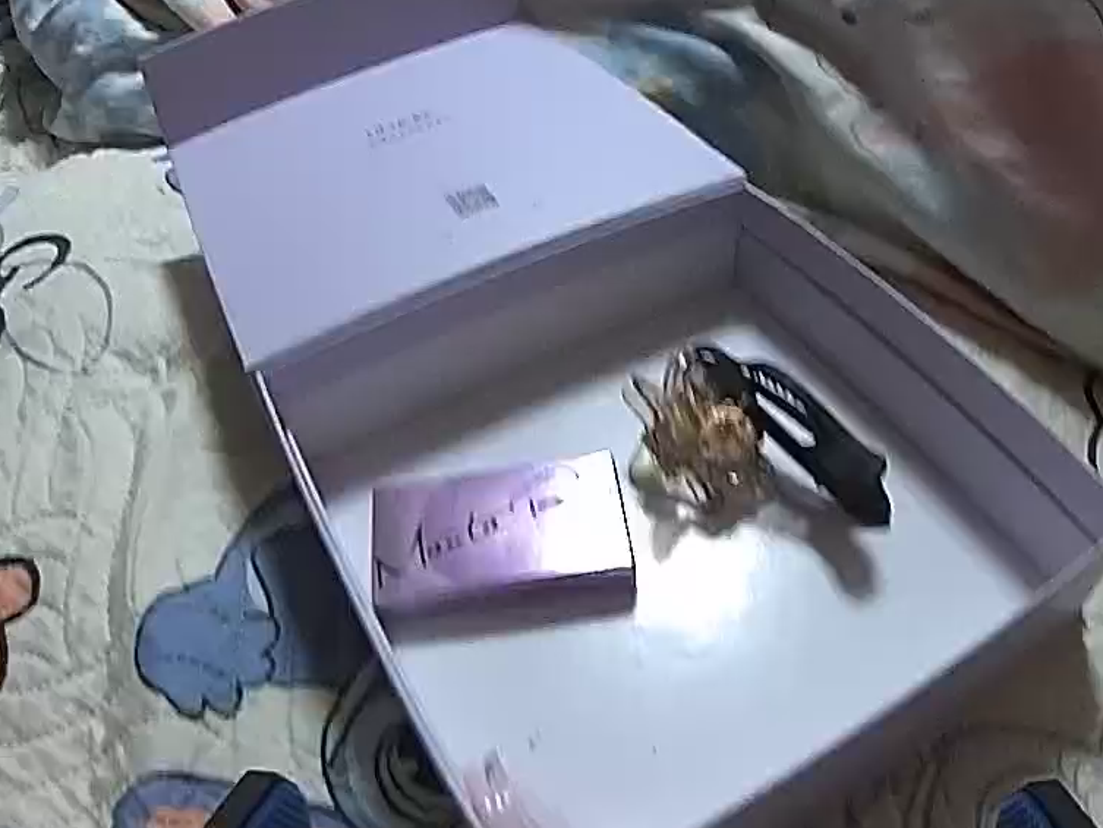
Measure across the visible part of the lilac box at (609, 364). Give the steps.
Actual size: about 23.3 cm
Opposite edges: (321, 530), (826, 240)
Size in the image = sqrt((826 - 321)^2 + (530 - 240)^2) = 582 px
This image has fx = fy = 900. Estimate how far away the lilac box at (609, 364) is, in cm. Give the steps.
Depth = focal length * actual size / size in the image = 900 * 23.3 / 582 = 36.0 cm
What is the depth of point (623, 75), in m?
0.439
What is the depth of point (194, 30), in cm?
52.1
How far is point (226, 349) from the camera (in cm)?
38.3
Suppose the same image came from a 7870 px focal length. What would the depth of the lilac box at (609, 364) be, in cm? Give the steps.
Depth = focal length * actual size / size in the image = 7870 * 23.3 / 582 = 315.1 cm
